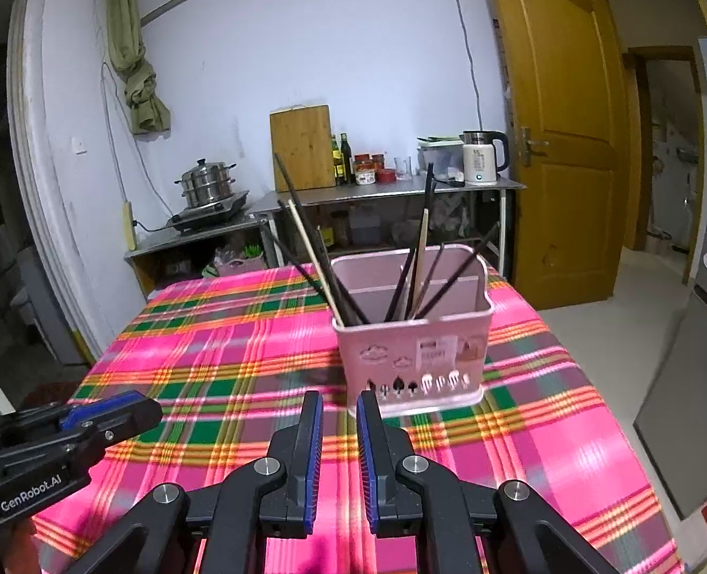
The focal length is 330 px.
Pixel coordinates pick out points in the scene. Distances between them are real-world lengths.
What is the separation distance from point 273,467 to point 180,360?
45.1cm

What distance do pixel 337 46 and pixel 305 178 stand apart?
76.8 cm

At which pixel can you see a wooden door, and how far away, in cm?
(564, 137), 124.8 cm

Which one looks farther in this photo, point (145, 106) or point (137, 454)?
point (145, 106)

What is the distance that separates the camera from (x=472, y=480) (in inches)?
9.33

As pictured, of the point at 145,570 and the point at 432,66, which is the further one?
the point at 432,66

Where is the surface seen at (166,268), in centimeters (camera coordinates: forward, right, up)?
(150.1, -95.2, 11.6)

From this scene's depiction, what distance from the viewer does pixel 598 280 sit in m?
1.604

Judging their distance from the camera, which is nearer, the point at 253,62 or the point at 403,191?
the point at 403,191

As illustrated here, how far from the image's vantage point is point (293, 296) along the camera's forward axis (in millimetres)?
590

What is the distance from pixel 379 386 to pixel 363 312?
0.074 meters

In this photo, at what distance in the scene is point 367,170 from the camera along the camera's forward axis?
158.2cm

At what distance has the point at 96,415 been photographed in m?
0.124

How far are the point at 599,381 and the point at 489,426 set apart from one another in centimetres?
131.6

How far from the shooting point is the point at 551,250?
1497 millimetres

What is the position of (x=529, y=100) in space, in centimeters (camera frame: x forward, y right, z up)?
(118.9, 81.5, 88.1)

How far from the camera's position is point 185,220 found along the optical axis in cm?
131.5

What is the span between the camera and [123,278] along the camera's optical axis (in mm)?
1286
